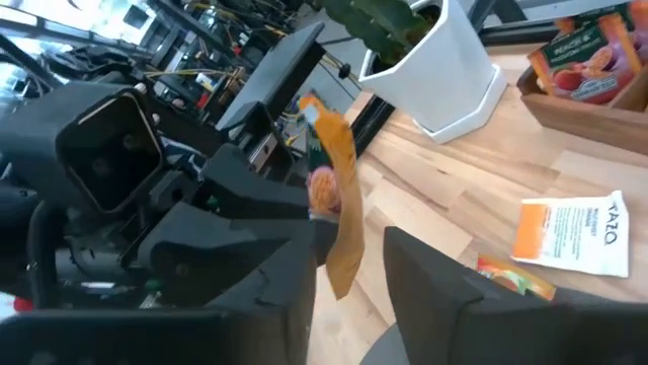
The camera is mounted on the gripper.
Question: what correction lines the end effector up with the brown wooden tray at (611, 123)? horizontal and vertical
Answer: Move 21.7 centimeters to the right and 1.1 centimeters up.

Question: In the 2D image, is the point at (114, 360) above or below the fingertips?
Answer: The point at (114, 360) appears below the fingertips in the 2D image.

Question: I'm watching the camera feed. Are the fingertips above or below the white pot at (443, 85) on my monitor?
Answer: In the image, the fingertips are below the white pot at (443, 85).

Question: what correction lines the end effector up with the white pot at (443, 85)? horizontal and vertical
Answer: Move 13.3 centimeters to the right and 2.9 centimeters up.

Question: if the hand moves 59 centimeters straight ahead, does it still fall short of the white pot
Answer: Nope

